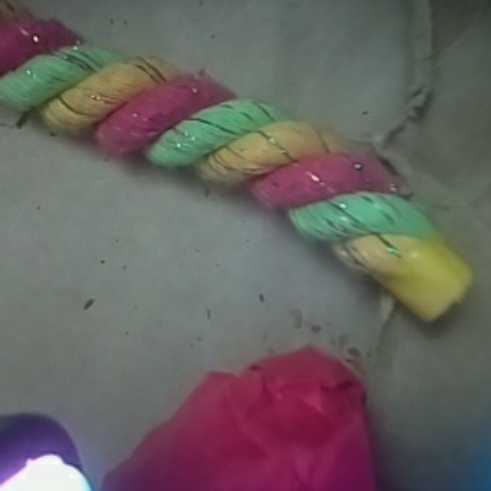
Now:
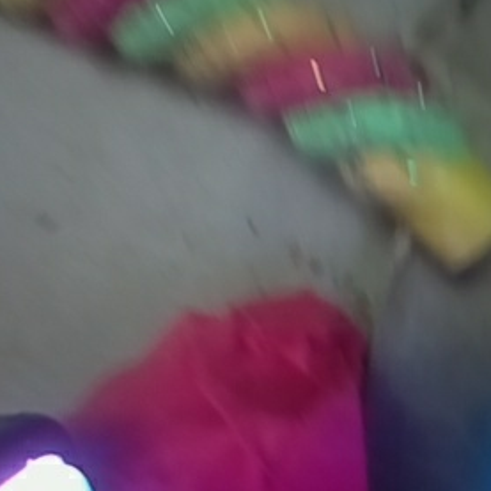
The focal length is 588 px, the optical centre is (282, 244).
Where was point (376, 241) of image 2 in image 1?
[364, 305]
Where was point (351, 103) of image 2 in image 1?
[340, 193]
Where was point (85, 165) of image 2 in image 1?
[120, 253]
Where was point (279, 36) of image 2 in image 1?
[281, 143]
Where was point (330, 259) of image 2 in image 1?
[326, 321]
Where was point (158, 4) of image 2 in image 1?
[184, 120]
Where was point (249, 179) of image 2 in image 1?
[256, 259]
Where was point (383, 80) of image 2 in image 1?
[364, 179]
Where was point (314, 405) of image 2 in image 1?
[331, 430]
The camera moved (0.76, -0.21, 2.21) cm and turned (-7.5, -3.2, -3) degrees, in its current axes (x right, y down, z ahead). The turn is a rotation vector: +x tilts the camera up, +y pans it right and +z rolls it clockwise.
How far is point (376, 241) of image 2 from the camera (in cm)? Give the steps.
Match in image 1: (364, 305)
Lens distortion: small
Without the rotation = (364, 305) rotated by (7.5, 3.2, 3) degrees = (396, 233)
Disparity in x = 396 − 376 = 20 px
Pixels from centre = 396 − 282 = 114 px
Depth = (focal length × move right − pixels from centre × move ahead) / disparity = (588 × 0.76 − 114 × 2.21) / 20 = (446.88 − 251.94) / 20 = 194.94 / 20 = 9.7 cm
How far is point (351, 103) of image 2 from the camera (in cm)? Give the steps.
Match in image 1: (340, 193)
Lens distortion: small
Without the rotation = (340, 193) rotated by (7.5, 3.2, 3) degrees = (380, 118)
Disparity in x = 380 − 351 = 29 px
Pixels from centre = 380 − 282 = 98 px
Depth = (focal length × move right − pixels from centre × move ahead) / disparity = (588 × 0.76 − 98 × 2.21) / 29 = (446.88 − 216.58) / 29 = 230.3 / 29 = 7.9 cm
